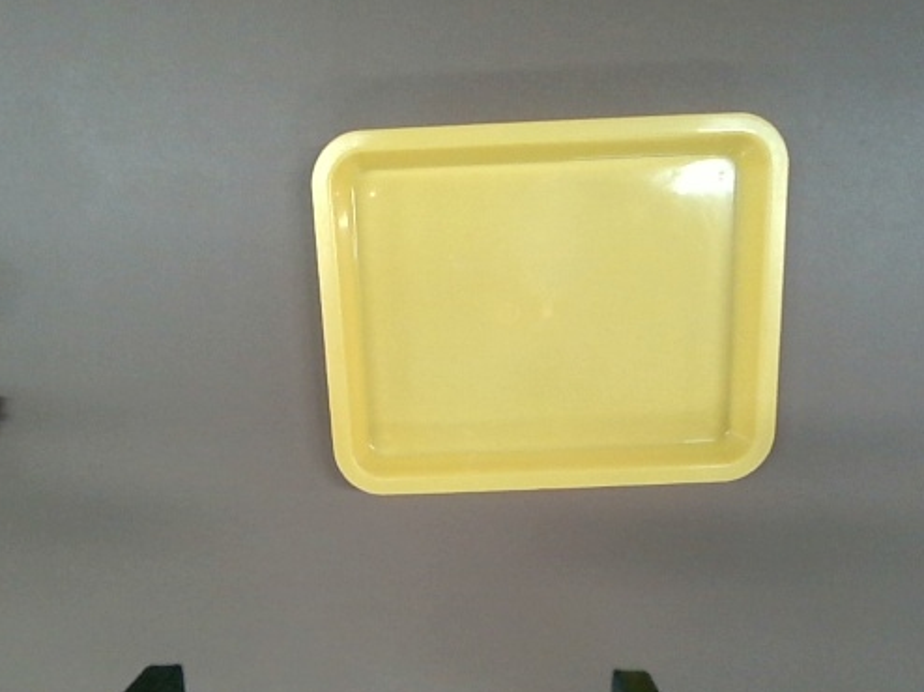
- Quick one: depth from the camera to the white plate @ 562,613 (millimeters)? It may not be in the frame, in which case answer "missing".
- missing
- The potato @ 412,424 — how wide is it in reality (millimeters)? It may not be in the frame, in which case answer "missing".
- missing
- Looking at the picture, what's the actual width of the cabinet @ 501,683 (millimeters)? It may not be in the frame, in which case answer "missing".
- missing
